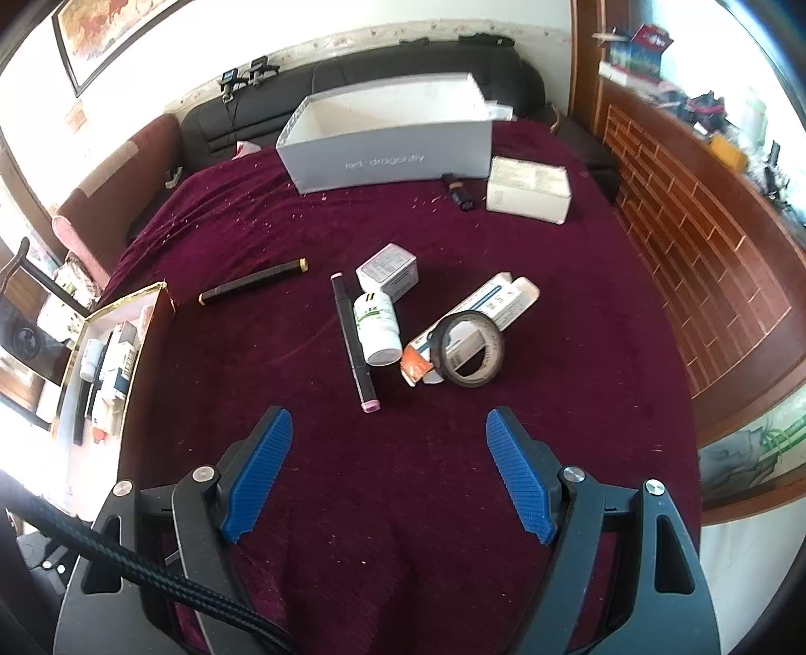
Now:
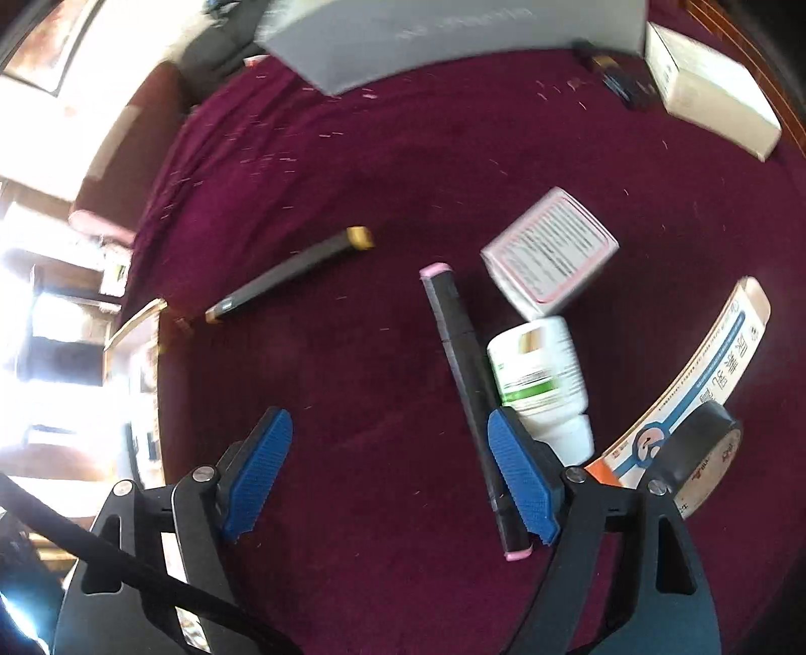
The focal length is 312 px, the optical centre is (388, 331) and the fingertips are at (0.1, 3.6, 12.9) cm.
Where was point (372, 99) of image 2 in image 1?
[323, 200]
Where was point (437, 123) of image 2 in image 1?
[354, 216]
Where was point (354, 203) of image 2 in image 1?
[302, 251]
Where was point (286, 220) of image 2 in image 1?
[260, 256]
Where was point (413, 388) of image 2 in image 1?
[316, 331]
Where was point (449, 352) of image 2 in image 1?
[338, 311]
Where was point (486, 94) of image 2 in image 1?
[384, 204]
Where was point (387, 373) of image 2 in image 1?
[303, 326]
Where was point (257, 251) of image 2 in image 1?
[237, 269]
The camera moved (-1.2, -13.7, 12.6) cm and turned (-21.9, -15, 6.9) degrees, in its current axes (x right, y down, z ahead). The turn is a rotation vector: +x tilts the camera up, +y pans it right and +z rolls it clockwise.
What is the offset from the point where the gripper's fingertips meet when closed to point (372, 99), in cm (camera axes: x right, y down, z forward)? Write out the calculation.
In image 1: (323, 200)
Lens distortion: too large to triangulate
Depth by eye ≈ 20.4 cm
Right of the camera ≈ -1.3 cm
Down from the camera ≈ -19.1 cm
From the fingertips = (right, down, depth) - fingertips = (-1.3, -19.1, 20.4) - (0.1, 3.6, 12.9) = (-1.4, -22.7, 7.5) cm
Between the fingers? no
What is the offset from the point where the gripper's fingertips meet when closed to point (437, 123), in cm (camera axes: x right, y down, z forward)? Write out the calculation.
In image 1: (354, 216)
Lens distortion: too large to triangulate
Depth by eye ≈ 17.4 cm
Right of the camera ≈ 3.3 cm
Down from the camera ≈ -14.1 cm
From the fingertips = (right, down, depth) - fingertips = (3.3, -14.1, 17.4) - (0.1, 3.6, 12.9) = (3.2, -17.7, 4.5) cm
Between the fingers? no
